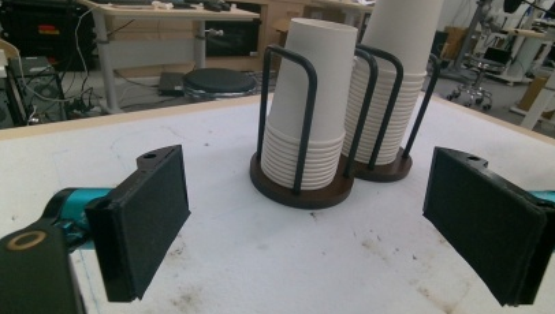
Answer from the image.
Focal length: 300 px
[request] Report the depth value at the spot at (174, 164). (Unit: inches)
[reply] The depth is 3.7 inches.
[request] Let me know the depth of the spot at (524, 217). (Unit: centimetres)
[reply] The camera is 6.5 centimetres from the spot at (524, 217).
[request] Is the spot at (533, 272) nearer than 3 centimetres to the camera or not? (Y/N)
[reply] N
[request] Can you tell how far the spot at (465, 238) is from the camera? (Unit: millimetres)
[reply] 85 millimetres from the camera.
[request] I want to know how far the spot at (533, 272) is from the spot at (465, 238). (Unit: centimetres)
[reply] 1.9 centimetres
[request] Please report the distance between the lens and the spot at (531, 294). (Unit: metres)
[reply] The depth is 0.069 metres.
